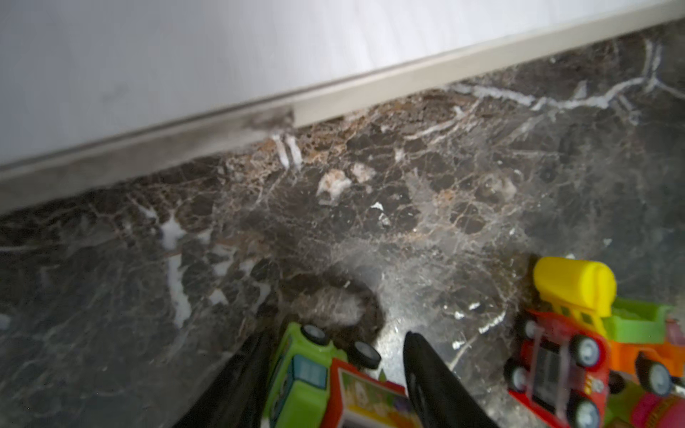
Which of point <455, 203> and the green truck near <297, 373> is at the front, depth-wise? green truck near <297, 373>
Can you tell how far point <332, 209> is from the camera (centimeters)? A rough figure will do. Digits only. 11
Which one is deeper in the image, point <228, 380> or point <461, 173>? point <461, 173>
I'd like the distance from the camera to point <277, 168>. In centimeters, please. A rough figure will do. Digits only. 10
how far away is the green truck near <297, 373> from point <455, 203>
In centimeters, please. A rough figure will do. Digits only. 10
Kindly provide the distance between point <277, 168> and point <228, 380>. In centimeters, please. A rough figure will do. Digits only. 7
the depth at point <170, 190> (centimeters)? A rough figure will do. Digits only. 9
